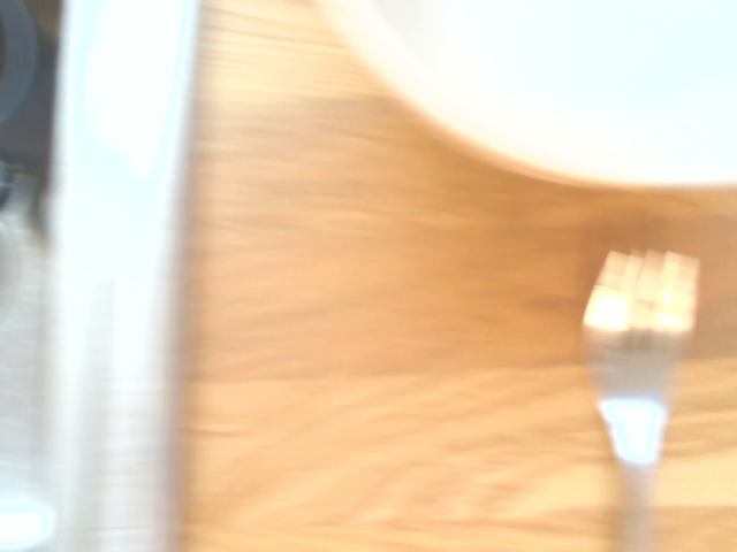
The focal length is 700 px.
**Question:** How far is the spot at pixel column 251, row 232 from me, looking through this camera? (in inches) Answer in a sentence.
**Answer:** Seen from the camera, the spot at pixel column 251, row 232 lies at a depth of 9.2in.

**Question:** Find the distance between the spot at pixel column 348, row 201 and the spot at pixel column 387, row 355. (in inches) Answer in a sentence.
**Answer:** The straight-line distance between the spot at pixel column 348, row 201 and the spot at pixel column 387, row 355 is 2.1in.

**Question:** How far is the spot at pixel column 640, row 246 located from the spot at pixel column 191, row 321? (in inches) Answer in a sentence.
**Answer:** Measured in 3D, the distance from the spot at pixel column 640, row 246 to the spot at pixel column 191, row 321 is 5.9in.

